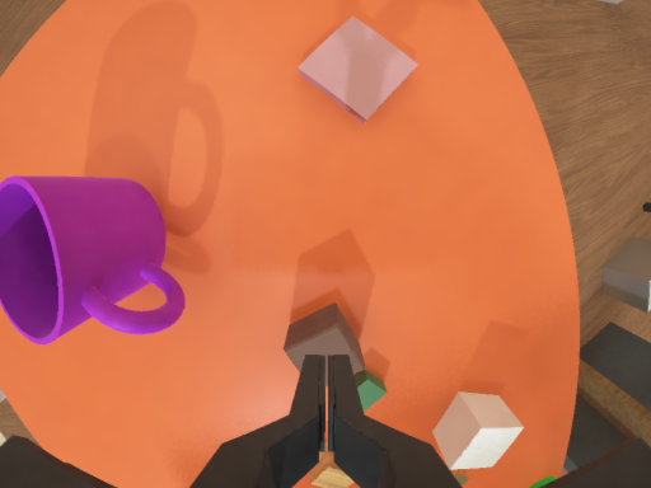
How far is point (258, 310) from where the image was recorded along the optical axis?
167 millimetres

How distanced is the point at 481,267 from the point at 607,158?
4.921 feet

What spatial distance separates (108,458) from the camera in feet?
0.652

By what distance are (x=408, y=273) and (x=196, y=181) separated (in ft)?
0.443

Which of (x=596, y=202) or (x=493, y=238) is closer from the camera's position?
(x=493, y=238)

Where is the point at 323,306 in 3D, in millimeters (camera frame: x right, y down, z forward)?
(-1, 37, 167)

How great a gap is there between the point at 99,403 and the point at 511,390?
1.201 ft

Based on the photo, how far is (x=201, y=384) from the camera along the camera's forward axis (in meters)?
0.176

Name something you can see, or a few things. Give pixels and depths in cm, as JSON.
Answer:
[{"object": "tile", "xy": [357, 69], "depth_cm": 13.5}, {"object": "block", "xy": [369, 388], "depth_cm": 16.4}, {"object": "cube", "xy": [323, 338], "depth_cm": 13.6}, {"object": "mug", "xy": [88, 254], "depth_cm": 9.0}]

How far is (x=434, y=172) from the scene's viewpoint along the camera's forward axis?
0.154m

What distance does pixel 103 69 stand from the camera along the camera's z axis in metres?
0.137

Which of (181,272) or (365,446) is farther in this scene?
(181,272)

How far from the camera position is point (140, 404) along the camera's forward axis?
0.181 meters

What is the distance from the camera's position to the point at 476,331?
17.2cm

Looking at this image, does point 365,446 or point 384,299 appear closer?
point 365,446

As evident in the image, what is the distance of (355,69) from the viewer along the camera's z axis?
0.135m

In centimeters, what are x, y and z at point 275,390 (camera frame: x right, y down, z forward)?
(-3.4, 9.9, 17.7)

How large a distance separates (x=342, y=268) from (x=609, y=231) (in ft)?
5.208
